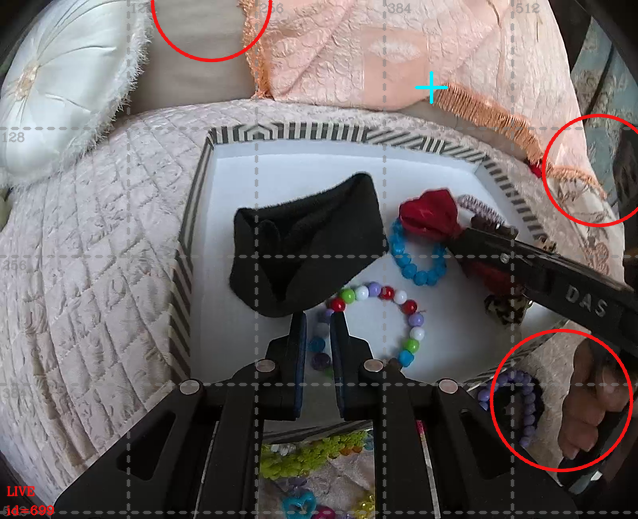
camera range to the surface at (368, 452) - 10.3 cm.
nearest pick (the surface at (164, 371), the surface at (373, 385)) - The surface at (373, 385).
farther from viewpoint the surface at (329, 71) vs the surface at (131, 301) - The surface at (329, 71).
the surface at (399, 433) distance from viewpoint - 4.6 cm.
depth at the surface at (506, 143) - 35.5 cm.
